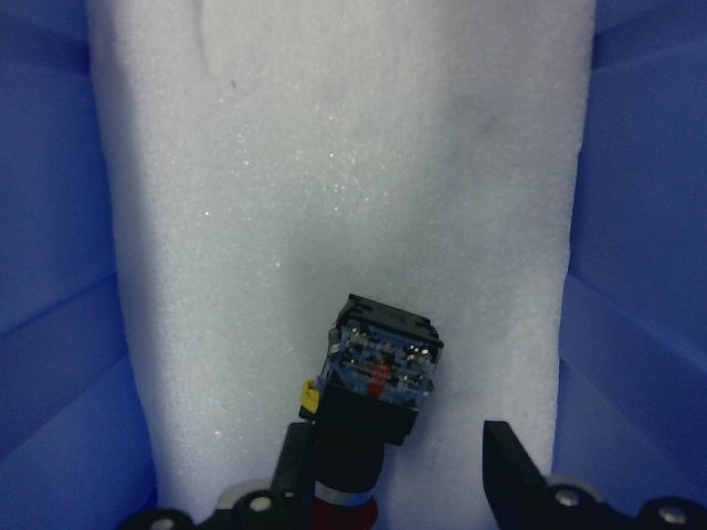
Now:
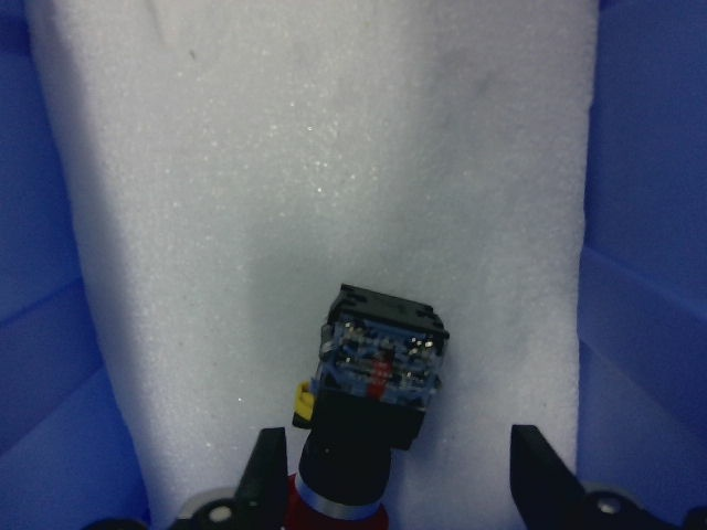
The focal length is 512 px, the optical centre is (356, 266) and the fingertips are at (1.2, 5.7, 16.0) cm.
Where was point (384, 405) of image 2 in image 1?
[381, 403]
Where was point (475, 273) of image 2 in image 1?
[470, 291]
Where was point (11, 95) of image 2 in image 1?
[70, 110]
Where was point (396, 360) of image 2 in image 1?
[395, 364]
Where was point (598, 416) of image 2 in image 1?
[574, 429]
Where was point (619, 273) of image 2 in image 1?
[597, 299]
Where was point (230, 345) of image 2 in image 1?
[245, 342]
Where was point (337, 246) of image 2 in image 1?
[348, 260]
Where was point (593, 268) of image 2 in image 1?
[576, 295]
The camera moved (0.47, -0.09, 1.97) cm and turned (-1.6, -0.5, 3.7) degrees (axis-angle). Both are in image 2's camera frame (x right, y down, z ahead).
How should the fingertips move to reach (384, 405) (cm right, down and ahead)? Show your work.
Same point in image 1: (381, 403)
Lens distortion: small
Corrected for the turn = (381, 403) rotated by (1.6, 0.5, -3.7) degrees = (394, 386)
Parallax in y = 386 - 405 = -19 px
Pixels from centre = 386 - 266 = 120 px
Depth = (focal length × move down - pixels from centre × move ahead) / parallax = (512 × (-0.09) - 120 × 1.97) / (-19) = (-46.08 - 236.4) / (-19) = -282.48 / (-19) = 14.9 cm
Right of the camera = (x - centre x) × depth / focal length = (384 - 356) × 14.9 / 512 = 0.8 cm
Down from the camera = (y - centre y) × depth / focal length = (405 - 266) × 14.9 / 512 = 4.0 cm
Offset = (right, down, depth) - fingertips = (0.8, 4.0, 14.9) - (1.2, 5.7, 16.0) = (-0.4, -1.7, -1.1) cm
Would closing now pinch that exact spot? no
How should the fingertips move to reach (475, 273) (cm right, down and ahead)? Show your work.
Same point in image 1: (470, 291)
Lens distortion: small
Corrected for the turn = (470, 291) rotated by (1.6, 0.5, -3.7) degrees = (476, 269)
Parallax in y = 269 - 273 = -4 px, too small to triangulate
Depth ≈ 17.0 cm
Right of the camera = (x - centre x) × depth / focal length = (475 - 356) × 17.0 / 512 = 4.0 cm
Down from the camera = (y - centre y) × depth / focal length = (273 - 266) × 17.0 / 512 = 0.2 cm
Offset = (right, down, depth) - fingertips = (4.0, 0.2, 17.0) - (1.2, 5.7, 16.0) = (2.8, -5.5, 1.0) cm
Would closing now pinch that exact spot? no
